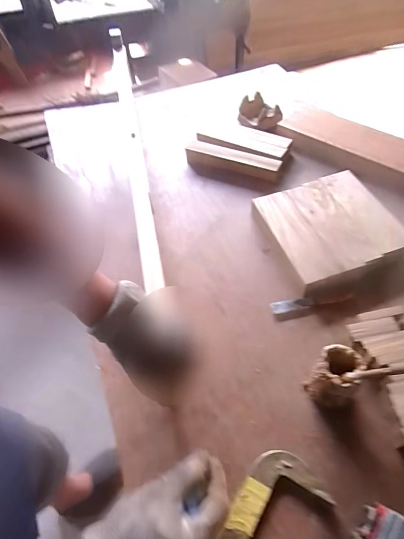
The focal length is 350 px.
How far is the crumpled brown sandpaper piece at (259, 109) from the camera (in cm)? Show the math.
Endpoints: (241, 101), (276, 126)
Physical span: about 12.3 cm
Apparent span = sqrt((276 - 241)^2 + (126 - 101)^2) = 43 px
Depth = focal length * physical span / apparent span = 350 * 12.3 / 43 = 100.1 cm
